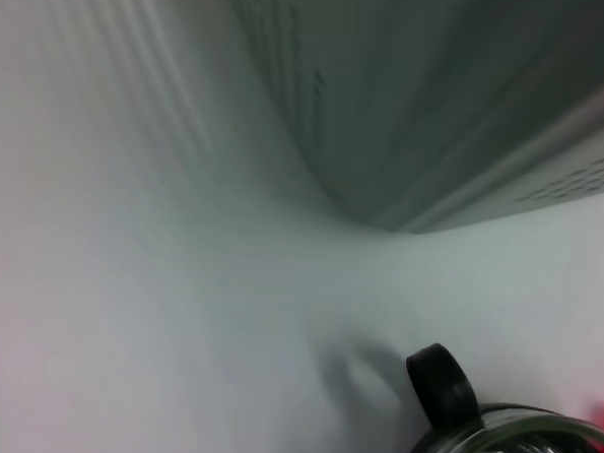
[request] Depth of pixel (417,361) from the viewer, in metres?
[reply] 0.188 m
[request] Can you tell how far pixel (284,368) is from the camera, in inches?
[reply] 8.6 in
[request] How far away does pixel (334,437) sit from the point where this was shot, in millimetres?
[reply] 214 mm
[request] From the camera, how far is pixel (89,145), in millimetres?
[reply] 227 mm
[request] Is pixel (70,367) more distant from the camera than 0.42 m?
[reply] no
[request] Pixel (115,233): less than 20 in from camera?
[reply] yes
